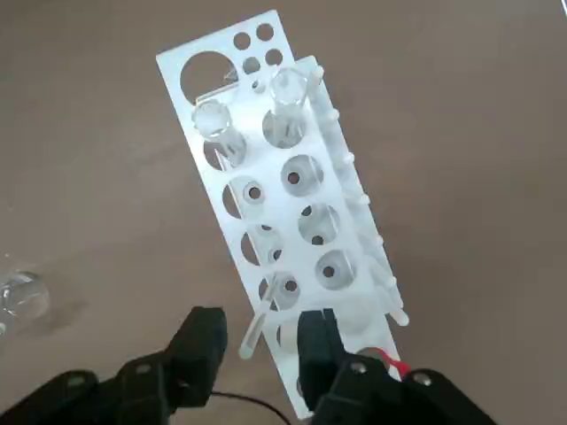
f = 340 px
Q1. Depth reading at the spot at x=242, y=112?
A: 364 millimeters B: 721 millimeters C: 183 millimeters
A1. C

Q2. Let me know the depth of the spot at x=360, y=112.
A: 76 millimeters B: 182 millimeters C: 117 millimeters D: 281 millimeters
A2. D

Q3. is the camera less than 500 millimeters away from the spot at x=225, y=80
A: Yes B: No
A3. A

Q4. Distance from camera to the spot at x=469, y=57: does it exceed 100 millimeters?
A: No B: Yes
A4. B

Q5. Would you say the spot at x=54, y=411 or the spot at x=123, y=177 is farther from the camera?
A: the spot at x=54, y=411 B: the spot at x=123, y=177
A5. B

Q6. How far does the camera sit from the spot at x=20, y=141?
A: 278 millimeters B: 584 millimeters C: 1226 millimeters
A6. A

